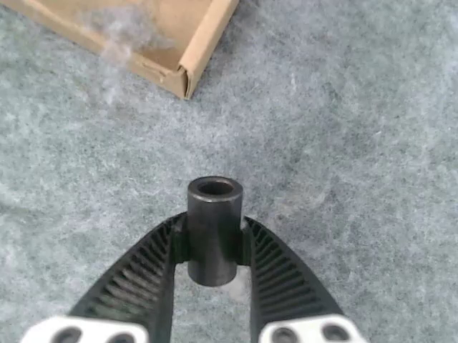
Before I do anything, I need to know how wide the black sleeve is.

It measures about 0.020 m.

What's the depth to the cardboard box?

About 0.113 m from the camera.

Along whichever side is longest, how long is the black sleeve?

I'd guess 0.041 m.

